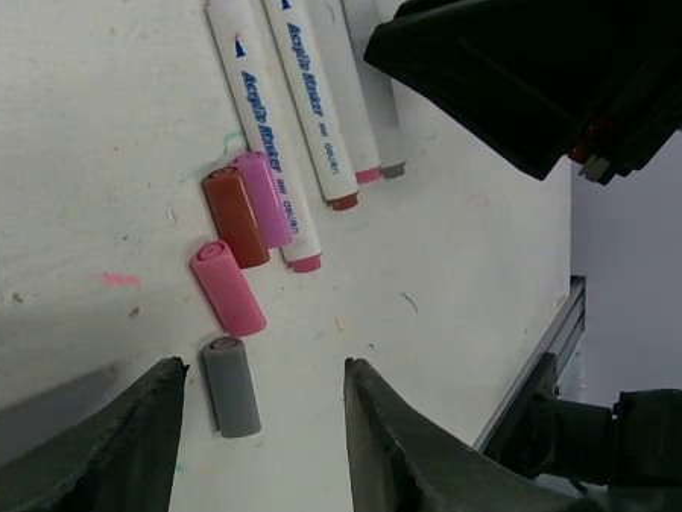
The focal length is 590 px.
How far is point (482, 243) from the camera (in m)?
0.401
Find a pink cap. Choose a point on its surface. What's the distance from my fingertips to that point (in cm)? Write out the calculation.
Where the fingertips would meet: at (272, 370), depth ~ 14.8 cm
Pink cap: at (216, 271), depth ~ 17.3 cm
Forward = object depth - fingertip depth = 17.3 - 14.8 = 2.5 cm
Right of the fingertips ~ -1.8 cm
Down from the fingertips ~ -2.5 cm
Straight-line distance = sqrt(forward**2 + right**2 + down**2) = sqrt(2.5**2 + (-1.8)**2 + (-2.5)**2) = 4.0 cm
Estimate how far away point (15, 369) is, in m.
0.130
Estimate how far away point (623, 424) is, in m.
0.443
